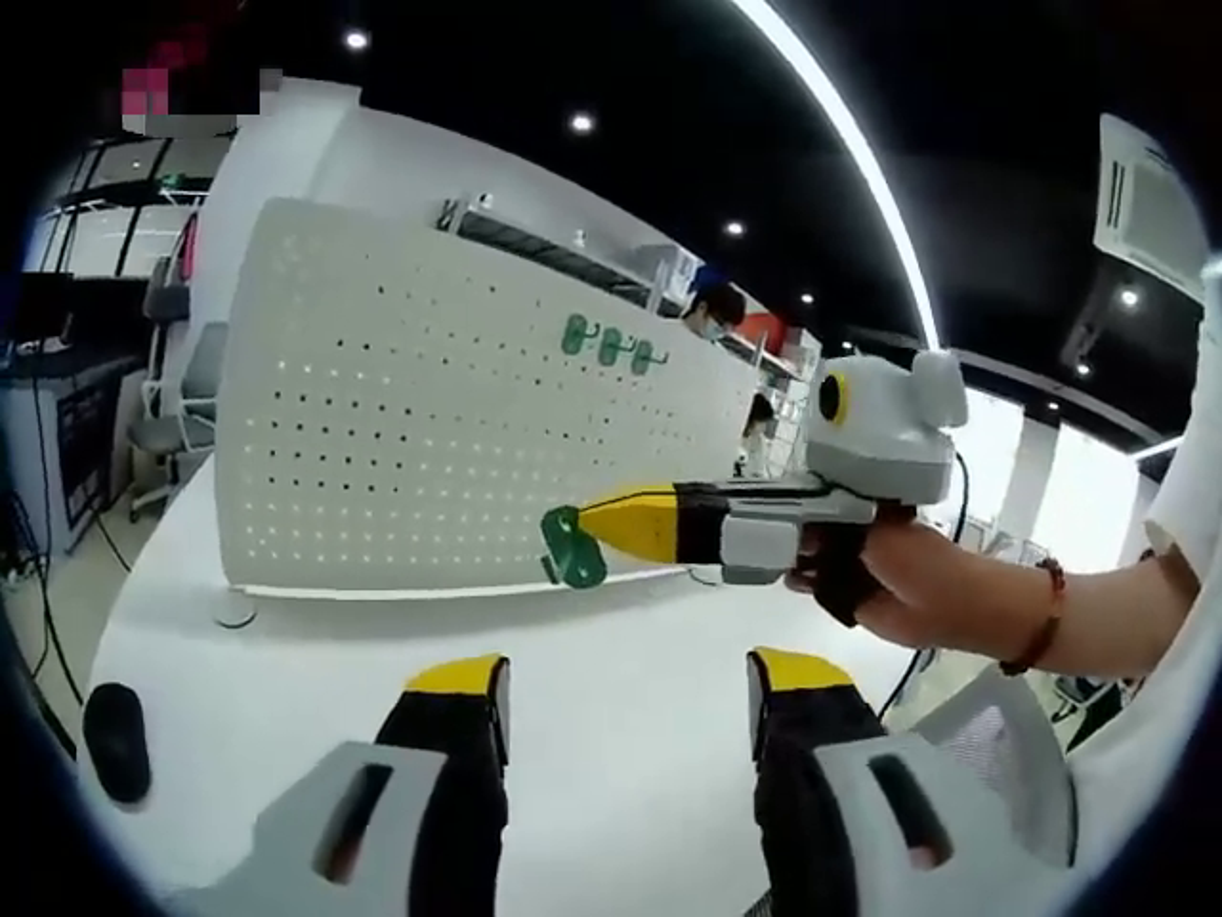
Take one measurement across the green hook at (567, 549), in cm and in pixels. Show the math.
Actual size ≈ 4.0 cm
Edges: (549, 513), (586, 587)
Apparent size = sqrt((586 - 549)^2 + (587 - 513)^2) = 83 px
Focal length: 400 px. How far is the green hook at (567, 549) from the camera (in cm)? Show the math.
Distance = focal length * actual size / apparent size = 400 * 4.0 / 83 = 19.3 cm
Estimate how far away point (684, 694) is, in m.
0.368
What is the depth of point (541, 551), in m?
0.483
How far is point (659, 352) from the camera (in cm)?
49.8
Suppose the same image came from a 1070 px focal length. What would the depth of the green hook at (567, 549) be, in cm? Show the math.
Distance = focal length * actual size / apparent size = 1070 * 4.0 / 83 = 51.6 cm
